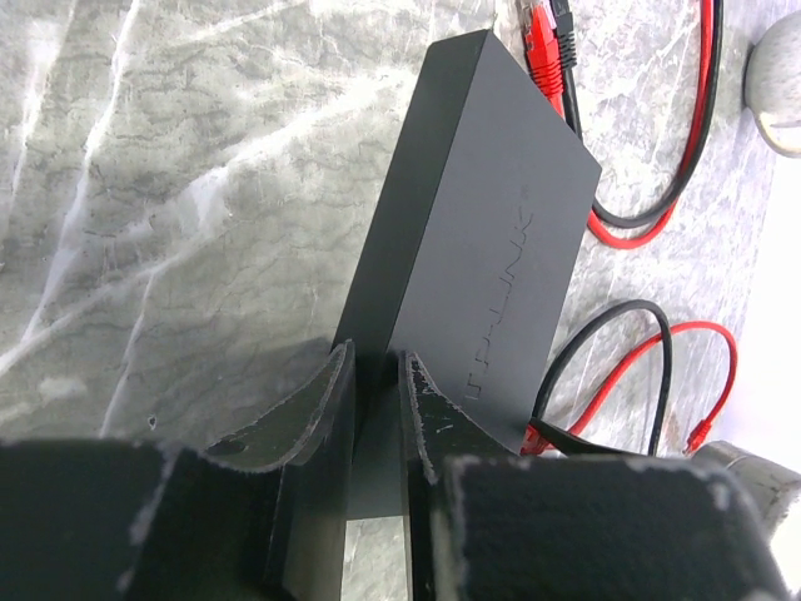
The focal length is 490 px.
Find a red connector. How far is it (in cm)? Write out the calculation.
Position in the image: (543, 59)
Edge pixels: (528, 63), (559, 58)
Apparent size = √((559 - 528)² + (63 - 58)²) = 31 px
Real size ≈ 1.4 cm
Depth = focal length · real size / apparent size = 490 · 1.4 / 31 = 22.1 cm
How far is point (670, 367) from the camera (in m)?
0.40
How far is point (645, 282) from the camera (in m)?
0.35
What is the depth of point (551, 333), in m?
0.21
